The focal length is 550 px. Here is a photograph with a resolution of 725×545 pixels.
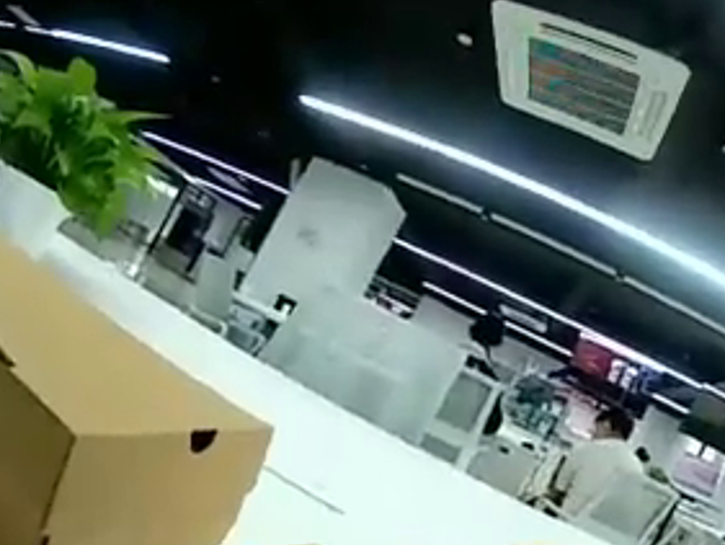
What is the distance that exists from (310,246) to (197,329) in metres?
4.132

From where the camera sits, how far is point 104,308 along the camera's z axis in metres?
0.812

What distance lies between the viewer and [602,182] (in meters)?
3.424

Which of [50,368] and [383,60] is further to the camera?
[383,60]

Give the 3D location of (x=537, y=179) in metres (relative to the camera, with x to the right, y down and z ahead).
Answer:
(1.306, -0.709, 3.883)

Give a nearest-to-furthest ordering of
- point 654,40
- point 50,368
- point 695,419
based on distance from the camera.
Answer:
point 50,368, point 654,40, point 695,419

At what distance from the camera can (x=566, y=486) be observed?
2.365 metres

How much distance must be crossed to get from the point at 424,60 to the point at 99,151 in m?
2.796

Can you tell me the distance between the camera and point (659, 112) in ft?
7.350

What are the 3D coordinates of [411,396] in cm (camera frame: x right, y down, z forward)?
(11.5, 29.1, 125.1)

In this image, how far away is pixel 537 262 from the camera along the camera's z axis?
491.9 centimetres

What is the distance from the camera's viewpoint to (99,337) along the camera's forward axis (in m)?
0.266

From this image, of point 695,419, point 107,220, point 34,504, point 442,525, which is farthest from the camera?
point 695,419

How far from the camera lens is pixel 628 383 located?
302.6 centimetres

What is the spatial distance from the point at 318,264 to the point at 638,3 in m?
3.847

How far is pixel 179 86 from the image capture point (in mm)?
5008

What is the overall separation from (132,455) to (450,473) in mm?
852

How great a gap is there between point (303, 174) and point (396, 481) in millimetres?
4908

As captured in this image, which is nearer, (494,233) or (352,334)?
(352,334)

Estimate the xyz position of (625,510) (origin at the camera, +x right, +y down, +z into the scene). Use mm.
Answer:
(1265, 1138, 2215)

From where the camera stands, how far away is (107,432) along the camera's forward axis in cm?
15.5

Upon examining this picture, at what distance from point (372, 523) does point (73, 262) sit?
912 mm

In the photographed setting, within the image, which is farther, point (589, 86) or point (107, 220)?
point (589, 86)
